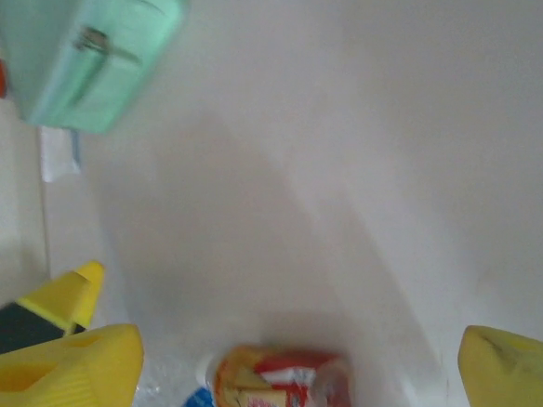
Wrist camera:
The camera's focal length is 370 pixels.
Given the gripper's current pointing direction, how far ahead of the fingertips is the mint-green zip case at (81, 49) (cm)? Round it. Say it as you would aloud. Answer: thirty-one centimetres
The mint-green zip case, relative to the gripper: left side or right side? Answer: left
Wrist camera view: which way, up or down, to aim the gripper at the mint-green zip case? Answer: up
